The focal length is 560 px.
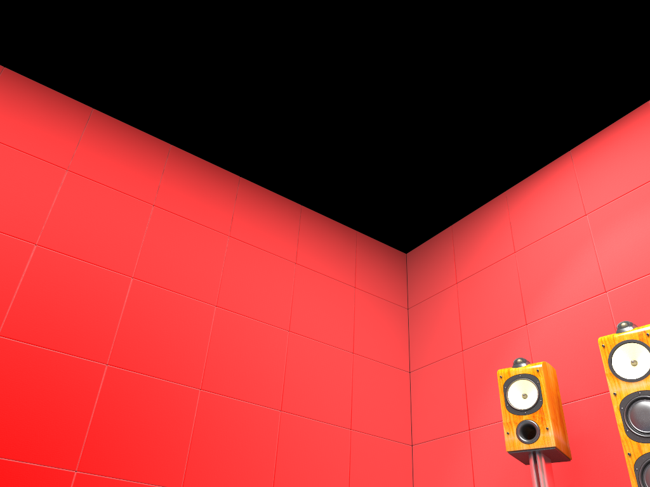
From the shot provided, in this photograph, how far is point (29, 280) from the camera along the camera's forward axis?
2.74 metres

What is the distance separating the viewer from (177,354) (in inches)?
118

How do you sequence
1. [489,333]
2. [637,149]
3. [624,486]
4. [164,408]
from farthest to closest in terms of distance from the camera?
[489,333]
[637,149]
[164,408]
[624,486]

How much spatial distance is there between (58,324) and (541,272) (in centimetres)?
263

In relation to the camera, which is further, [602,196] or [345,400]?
[345,400]

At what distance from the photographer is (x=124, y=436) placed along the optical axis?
267 cm

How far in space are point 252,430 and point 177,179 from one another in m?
1.58

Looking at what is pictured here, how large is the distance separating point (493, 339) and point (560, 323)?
47cm

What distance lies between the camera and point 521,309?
332 centimetres

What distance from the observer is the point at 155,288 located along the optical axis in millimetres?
3104

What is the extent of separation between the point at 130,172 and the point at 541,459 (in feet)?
8.66

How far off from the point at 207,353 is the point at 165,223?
2.67 feet

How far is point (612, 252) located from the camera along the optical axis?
295 cm

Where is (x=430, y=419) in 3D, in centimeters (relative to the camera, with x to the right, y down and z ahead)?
(68, 113, 361)

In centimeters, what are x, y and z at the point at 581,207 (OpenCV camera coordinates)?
(147, -21, 323)

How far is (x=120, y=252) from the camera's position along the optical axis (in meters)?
3.08

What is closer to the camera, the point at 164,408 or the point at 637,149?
the point at 164,408

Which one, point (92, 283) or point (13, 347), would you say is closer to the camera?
point (13, 347)

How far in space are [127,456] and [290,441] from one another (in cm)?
91

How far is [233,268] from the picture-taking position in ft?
11.4

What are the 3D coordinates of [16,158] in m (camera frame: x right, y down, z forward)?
(-1.63, -0.45, 2.98)

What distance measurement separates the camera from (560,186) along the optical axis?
3422 millimetres

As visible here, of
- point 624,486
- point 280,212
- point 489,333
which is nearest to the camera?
point 624,486
